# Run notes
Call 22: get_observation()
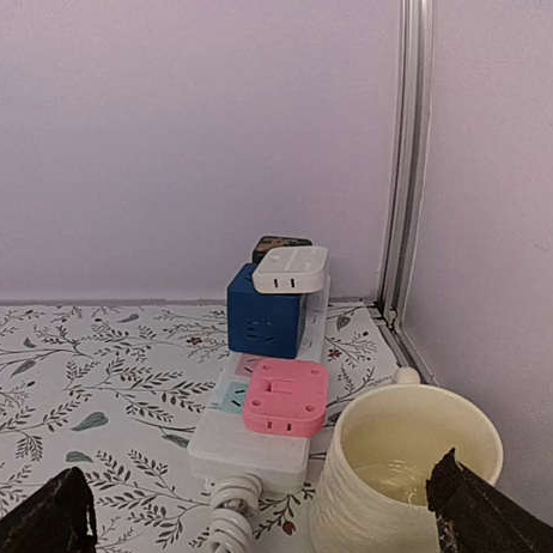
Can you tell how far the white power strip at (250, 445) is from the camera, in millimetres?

251 millimetres

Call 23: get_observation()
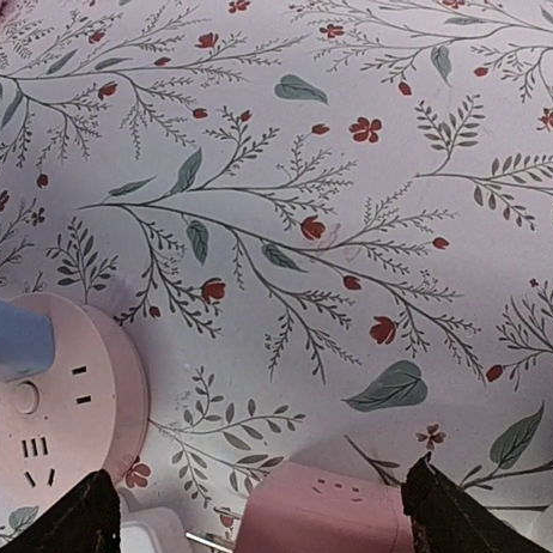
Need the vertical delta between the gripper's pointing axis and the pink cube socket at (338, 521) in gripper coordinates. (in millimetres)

down by 12 millimetres

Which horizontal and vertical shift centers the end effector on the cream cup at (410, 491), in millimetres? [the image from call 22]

right by 100 millimetres, down by 134 millimetres

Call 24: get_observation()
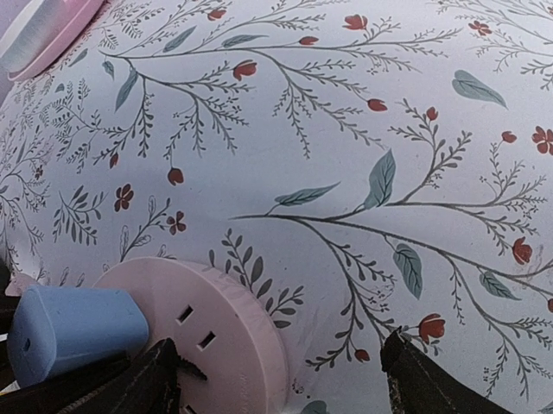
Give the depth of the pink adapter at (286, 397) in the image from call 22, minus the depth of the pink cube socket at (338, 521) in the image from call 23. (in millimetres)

174 millimetres

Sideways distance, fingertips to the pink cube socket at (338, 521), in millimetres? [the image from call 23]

right by 21 millimetres

